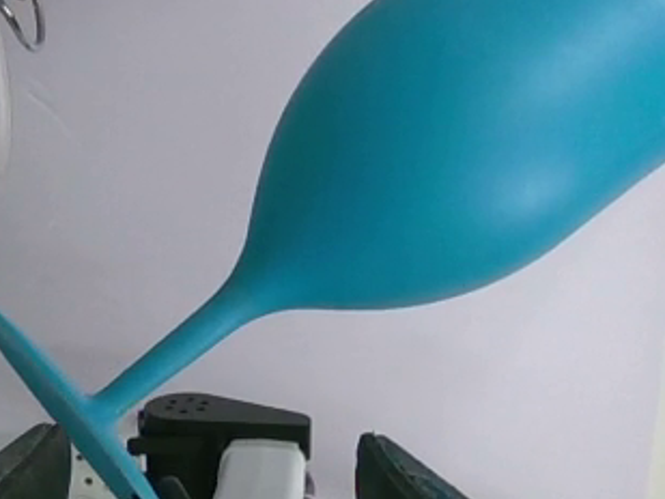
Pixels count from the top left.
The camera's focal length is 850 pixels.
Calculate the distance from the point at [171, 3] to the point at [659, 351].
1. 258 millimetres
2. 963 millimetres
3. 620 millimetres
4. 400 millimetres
3.
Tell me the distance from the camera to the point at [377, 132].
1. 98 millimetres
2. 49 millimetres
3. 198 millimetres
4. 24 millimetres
3.
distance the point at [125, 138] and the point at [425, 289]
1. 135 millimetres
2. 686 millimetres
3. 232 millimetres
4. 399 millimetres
2.
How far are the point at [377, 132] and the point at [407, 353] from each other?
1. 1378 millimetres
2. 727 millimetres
2.
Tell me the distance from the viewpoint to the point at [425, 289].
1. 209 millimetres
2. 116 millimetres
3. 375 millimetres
1.
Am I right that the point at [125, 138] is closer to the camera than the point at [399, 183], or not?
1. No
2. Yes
1.
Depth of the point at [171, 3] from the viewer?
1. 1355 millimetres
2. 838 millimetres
2.
